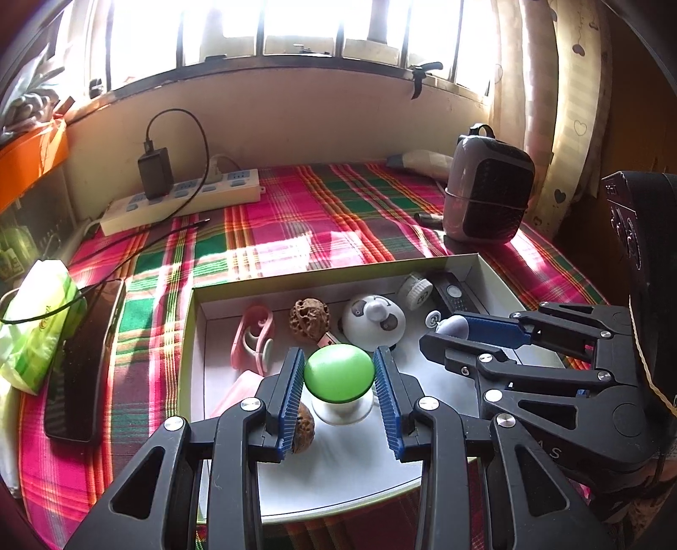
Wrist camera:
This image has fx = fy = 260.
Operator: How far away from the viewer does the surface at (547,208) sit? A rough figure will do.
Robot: 25 inches
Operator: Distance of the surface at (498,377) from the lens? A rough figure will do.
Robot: 4 inches
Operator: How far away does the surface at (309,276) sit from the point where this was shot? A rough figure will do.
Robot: 7 inches
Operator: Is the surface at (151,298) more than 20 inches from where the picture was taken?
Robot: no
